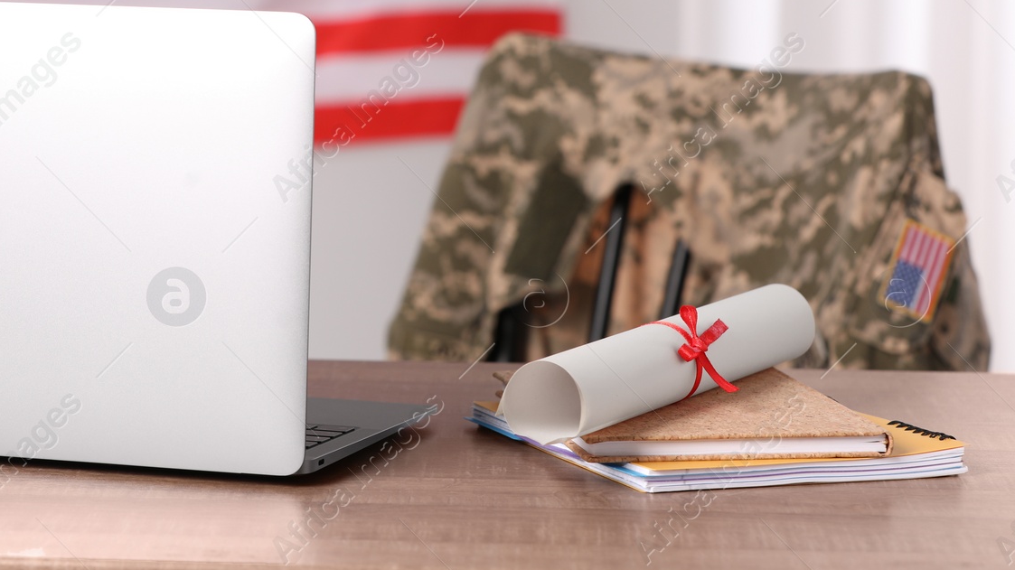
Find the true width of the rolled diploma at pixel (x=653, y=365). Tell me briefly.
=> Maybe 4.2 cm.
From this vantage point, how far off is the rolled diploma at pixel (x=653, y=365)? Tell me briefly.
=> Close to 99.8 cm.
